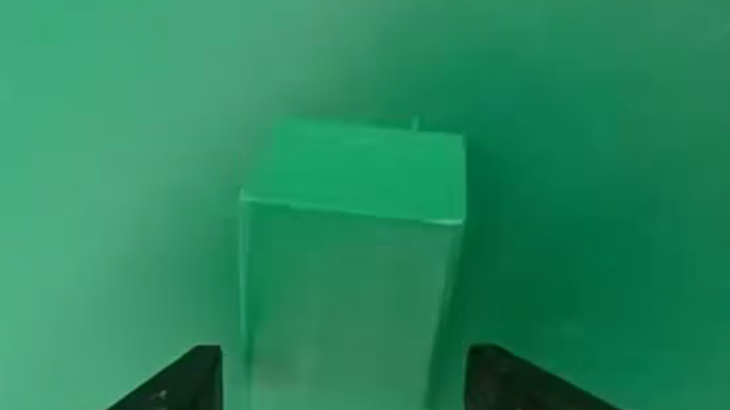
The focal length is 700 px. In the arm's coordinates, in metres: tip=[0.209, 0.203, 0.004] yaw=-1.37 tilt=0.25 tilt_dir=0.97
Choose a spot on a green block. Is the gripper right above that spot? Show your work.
Green block: pixel (348, 305)
Where the gripper would land: (342, 390)
Offset right in the image ≈ 0.002 m
Offset up in the image ≈ 0.015 m
Image right, in the arm's axes = (cos(yaw), sin(yaw)) = (cos(-1.37), sin(-1.37)) = (0.199, -0.980)
Image up, in the arm's axes = (-sin(yaw), cos(yaw)) = (0.980, 0.199)
Move = offset right · image right + offset up · image up = 0.002 · (0.199, -0.980) + 0.015 · (0.980, 0.199) = (0.015, 0.001) m
Target = tip + move = (0.209, 0.203) + (0.015, 0.001) = (0.224, 0.204) m
Distance to move = √(0.015² + 0.001²) = 0.015 m
Lined up (within 0.02 m)? 0.015 < 0.02, so yes
